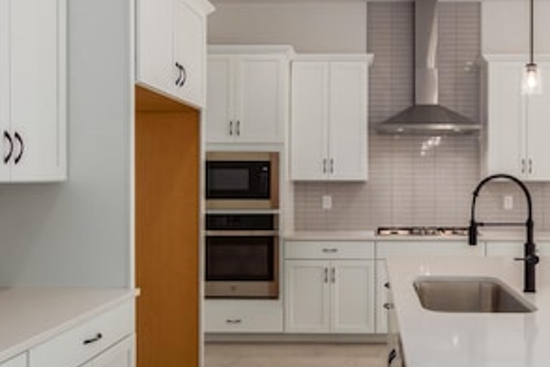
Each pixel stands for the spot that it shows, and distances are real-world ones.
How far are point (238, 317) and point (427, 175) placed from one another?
6.48ft

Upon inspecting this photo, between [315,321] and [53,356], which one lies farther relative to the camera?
[315,321]

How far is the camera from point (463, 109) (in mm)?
5133

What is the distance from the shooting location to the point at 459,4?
5.13 m

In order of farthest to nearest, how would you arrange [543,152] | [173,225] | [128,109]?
1. [543,152]
2. [173,225]
3. [128,109]

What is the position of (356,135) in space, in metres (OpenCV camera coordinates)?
(0.68, -0.39, 4.96)

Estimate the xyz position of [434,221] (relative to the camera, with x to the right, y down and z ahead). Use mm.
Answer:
(1406, 334, 5186)

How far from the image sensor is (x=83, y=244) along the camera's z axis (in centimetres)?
268

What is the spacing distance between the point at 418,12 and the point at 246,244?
94.3 inches

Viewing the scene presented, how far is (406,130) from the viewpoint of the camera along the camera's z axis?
16.4ft

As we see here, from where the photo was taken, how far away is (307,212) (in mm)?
5333

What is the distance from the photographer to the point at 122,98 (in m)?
2.65

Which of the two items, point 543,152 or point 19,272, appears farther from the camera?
point 543,152

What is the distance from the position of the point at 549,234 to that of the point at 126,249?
345cm

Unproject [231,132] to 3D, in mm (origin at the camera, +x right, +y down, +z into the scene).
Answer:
(-321, -406, 4891)

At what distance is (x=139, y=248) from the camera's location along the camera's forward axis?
373 cm

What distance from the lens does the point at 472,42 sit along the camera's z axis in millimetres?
5104

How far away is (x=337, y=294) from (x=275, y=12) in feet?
8.21

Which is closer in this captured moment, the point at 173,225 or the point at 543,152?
the point at 173,225

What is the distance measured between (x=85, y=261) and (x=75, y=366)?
583 mm

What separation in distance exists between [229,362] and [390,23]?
307 centimetres

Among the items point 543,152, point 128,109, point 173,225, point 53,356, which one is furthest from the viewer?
point 543,152

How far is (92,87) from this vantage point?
2682 mm
